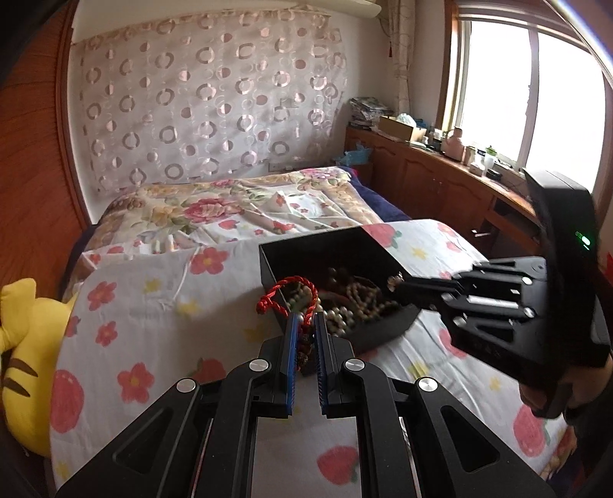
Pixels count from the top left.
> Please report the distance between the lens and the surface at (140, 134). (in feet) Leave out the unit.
4.3
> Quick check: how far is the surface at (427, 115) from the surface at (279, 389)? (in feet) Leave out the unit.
7.2
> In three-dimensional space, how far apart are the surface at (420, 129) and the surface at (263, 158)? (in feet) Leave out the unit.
4.3
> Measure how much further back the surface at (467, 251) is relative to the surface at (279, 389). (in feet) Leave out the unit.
1.0
